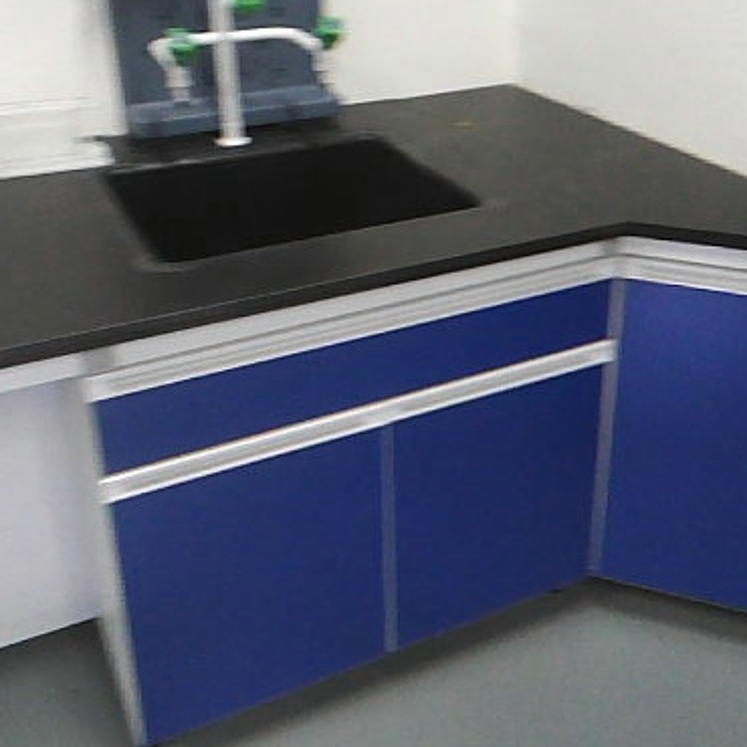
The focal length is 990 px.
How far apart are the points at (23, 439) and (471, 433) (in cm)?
70.3
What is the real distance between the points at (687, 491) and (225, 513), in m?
0.76
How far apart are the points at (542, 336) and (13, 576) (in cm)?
95.2
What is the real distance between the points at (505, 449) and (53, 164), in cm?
86.6
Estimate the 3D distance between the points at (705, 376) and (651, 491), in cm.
23.9
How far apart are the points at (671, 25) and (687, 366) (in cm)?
59.3
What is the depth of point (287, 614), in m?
1.46
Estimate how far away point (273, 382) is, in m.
1.29
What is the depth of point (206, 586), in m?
1.37
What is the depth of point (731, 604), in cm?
170.6
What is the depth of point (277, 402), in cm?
130.4
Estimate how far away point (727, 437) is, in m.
1.57
